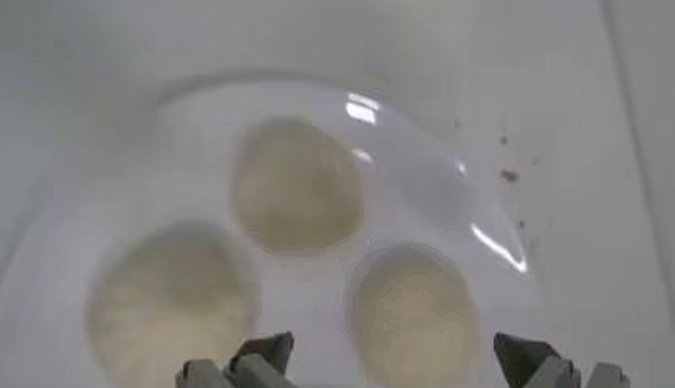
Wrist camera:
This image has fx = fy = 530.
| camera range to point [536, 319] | 354 mm |
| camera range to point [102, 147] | 294 mm |
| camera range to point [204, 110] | 319 mm |
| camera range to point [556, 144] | 399 mm |
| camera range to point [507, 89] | 399 mm |
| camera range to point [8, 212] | 287 mm |
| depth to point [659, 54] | 459 mm |
